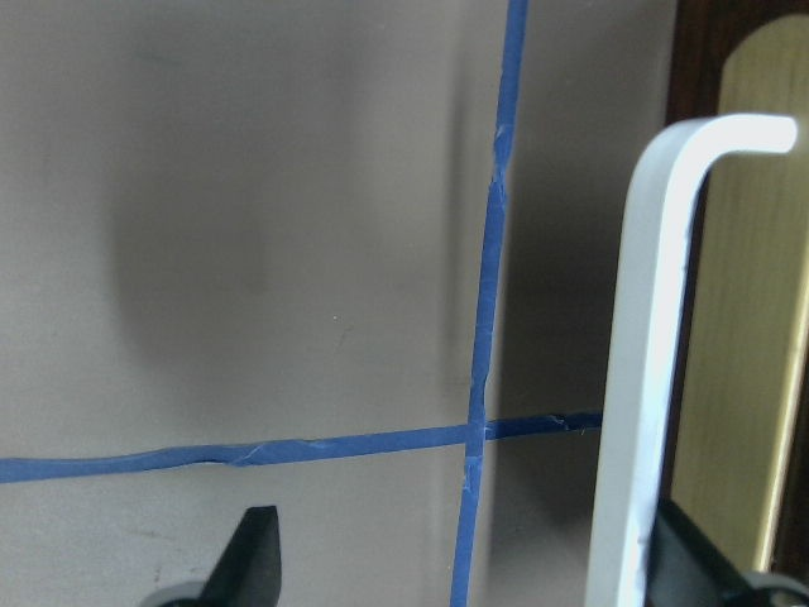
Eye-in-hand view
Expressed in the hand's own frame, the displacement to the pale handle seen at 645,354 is 4.7 cm to the right, 4.7 cm up and 1.0 cm back.
